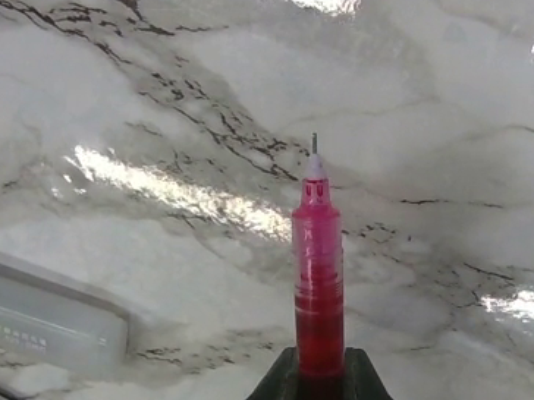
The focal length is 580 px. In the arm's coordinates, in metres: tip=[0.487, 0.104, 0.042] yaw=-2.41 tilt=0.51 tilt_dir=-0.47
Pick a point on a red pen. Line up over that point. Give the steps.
Red pen: at (319, 239)
Spot straight below the gripper: (344, 322)
Error right in the picture ≈ 0.004 m
Error up in the picture ≈ 0.039 m
Picture right, in the arm's axes = (cos(yaw), sin(yaw)) = (cos(-2.41), sin(-2.41)) = (-0.744, -0.668)
Picture up, in the arm's axes = (-sin(yaw), cos(yaw)) = (0.668, -0.744)
Move = error right * picture right + error up * picture up = 0.004 * (-0.744, -0.668) + 0.039 * (0.668, -0.744) = (0.023, -0.032) m
New position = tip + move = (0.487, 0.104) + (0.023, -0.032) = (0.510, 0.072) m
Distance to move = sqrt(0.023^2 + (-0.032)^2) = 0.039 m
Lined up to begin with (within 0.02 m)? 0.039 >= 0.02, so no
